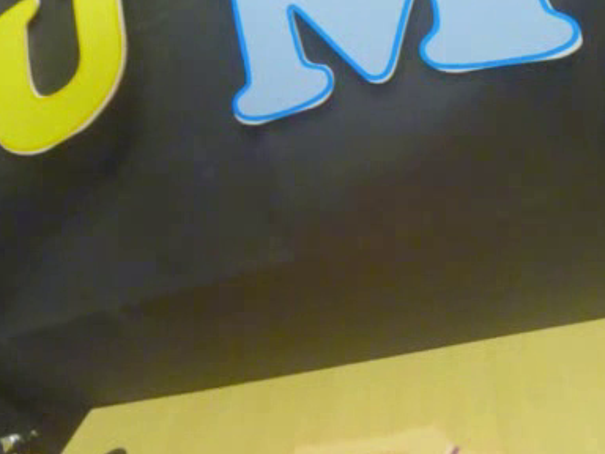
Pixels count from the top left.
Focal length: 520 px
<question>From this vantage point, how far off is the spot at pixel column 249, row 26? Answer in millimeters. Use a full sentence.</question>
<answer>The spot at pixel column 249, row 26 has a depth from the camera of 538 millimetres.</answer>
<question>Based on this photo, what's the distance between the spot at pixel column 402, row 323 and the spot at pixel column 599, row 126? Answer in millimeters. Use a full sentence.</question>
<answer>The vector from the spot at pixel column 402, row 323 to the spot at pixel column 599, row 126 has a length of 369 millimetres.</answer>
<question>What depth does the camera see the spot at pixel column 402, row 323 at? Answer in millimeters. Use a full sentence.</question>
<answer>The range from the camera to the spot at pixel column 402, row 323 is 633 millimetres.</answer>
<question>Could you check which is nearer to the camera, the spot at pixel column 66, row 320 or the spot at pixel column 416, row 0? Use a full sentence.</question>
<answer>In the comparison between the spot at pixel column 66, row 320 and the spot at pixel column 416, row 0, the closer to the camera is the spot at pixel column 416, row 0.</answer>
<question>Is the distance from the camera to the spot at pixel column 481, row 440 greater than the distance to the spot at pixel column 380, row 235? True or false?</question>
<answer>False</answer>
